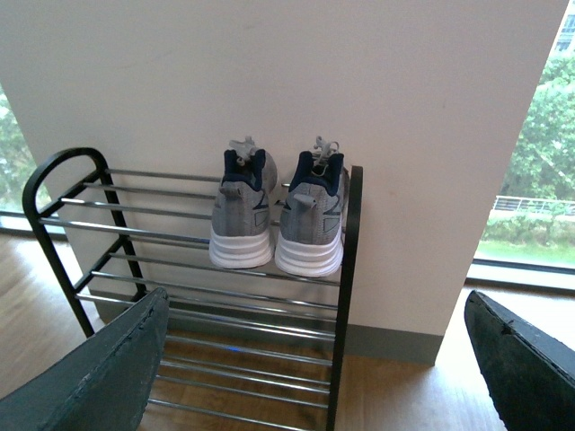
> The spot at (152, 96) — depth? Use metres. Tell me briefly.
The depth is 0.618 meters.
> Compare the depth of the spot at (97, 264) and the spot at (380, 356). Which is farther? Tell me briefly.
The spot at (380, 356) sits farther back.
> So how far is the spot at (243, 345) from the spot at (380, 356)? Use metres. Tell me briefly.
About 0.365 meters apart.
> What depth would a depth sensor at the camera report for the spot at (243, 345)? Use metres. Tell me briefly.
That's 0.973 meters.
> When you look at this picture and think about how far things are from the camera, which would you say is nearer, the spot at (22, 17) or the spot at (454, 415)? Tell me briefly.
I'd say the spot at (22, 17).
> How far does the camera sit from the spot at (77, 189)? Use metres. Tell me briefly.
That's 0.614 meters.
